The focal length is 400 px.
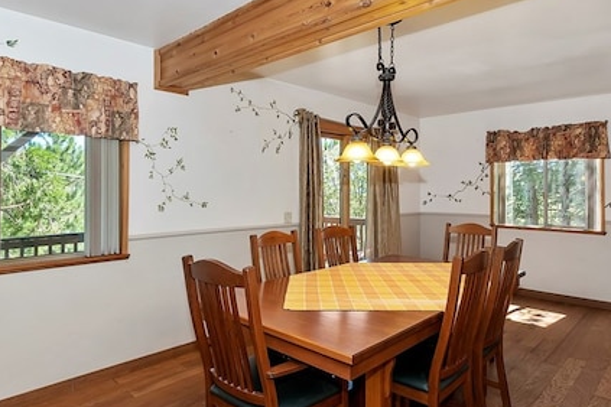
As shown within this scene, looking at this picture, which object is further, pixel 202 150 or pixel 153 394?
pixel 202 150

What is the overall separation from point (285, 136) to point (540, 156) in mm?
3016

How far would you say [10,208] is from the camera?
255 cm

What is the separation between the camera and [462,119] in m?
5.40

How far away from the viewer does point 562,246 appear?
4635 mm

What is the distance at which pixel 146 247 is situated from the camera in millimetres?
3085

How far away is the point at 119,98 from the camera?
283cm

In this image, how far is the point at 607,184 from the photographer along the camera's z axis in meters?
4.33

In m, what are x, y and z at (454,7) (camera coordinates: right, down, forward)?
(0.87, -1.15, 2.28)

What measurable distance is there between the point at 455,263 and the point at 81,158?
256 centimetres

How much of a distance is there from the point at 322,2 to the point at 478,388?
2.11 metres

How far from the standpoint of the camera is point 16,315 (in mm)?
2513

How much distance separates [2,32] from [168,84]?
3.34ft

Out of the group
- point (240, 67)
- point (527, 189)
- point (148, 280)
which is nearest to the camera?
point (240, 67)

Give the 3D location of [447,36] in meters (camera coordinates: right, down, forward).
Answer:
(0.98, -1.16, 2.70)

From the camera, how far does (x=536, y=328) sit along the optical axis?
3830 millimetres

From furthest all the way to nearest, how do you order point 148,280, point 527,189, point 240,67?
point 527,189, point 148,280, point 240,67

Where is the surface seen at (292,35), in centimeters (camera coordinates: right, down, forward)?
(-7, -88, 204)

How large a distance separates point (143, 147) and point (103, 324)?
4.23 feet

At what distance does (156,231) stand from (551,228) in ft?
14.3

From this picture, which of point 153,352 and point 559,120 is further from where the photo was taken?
point 559,120

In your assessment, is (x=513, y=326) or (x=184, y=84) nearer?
(x=184, y=84)

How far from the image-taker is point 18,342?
252 cm
